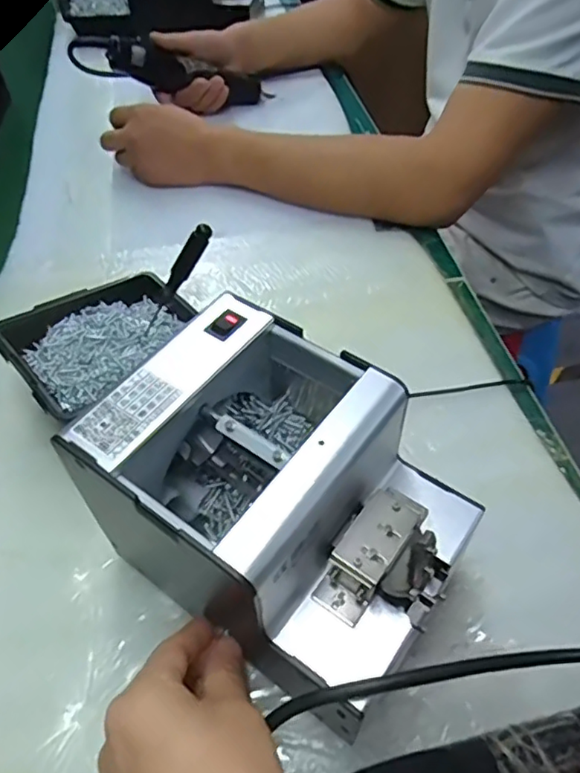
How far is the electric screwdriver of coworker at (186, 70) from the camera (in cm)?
75.2
